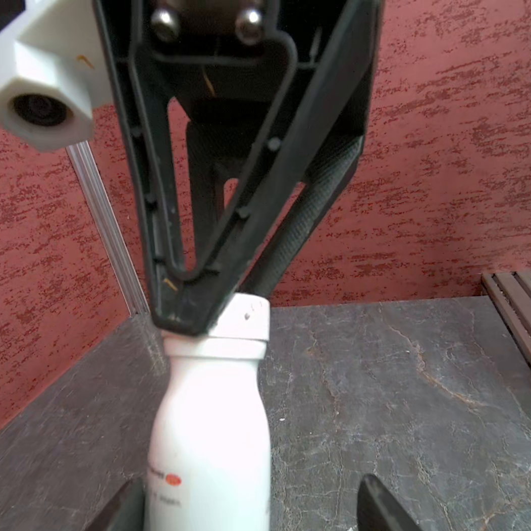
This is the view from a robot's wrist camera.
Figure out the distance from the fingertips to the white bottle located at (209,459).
0.8 inches
